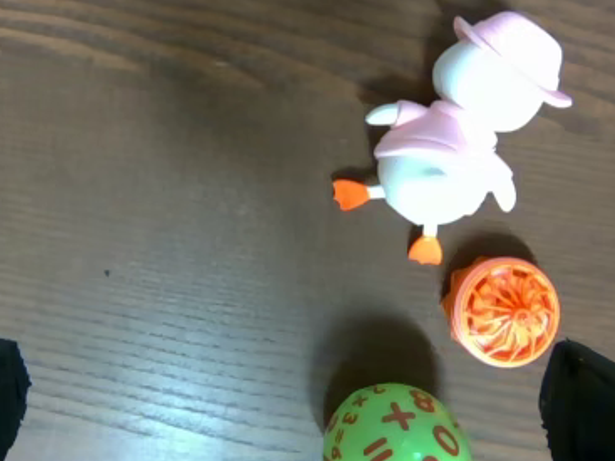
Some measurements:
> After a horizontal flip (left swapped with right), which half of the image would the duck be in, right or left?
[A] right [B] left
B
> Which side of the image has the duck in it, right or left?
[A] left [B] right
B
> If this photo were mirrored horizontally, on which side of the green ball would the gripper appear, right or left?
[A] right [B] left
A
